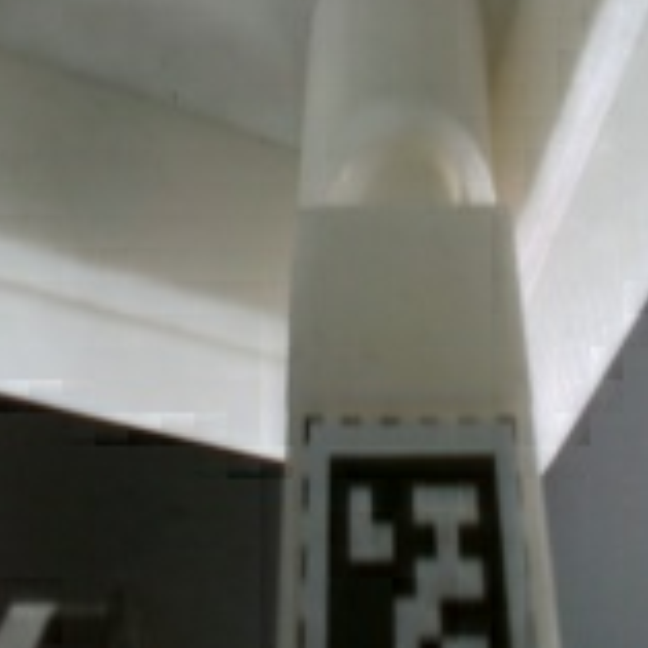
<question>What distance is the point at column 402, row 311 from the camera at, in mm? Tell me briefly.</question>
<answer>That's 85 mm.</answer>
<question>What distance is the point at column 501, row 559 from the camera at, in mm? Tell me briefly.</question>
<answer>That's 74 mm.</answer>
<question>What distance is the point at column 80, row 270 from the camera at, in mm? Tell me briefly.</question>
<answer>That's 118 mm.</answer>
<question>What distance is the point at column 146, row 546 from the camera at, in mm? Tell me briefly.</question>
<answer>That's 226 mm.</answer>
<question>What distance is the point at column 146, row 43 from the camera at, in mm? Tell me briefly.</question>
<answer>That's 126 mm.</answer>
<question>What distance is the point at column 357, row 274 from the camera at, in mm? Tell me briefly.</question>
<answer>That's 87 mm.</answer>
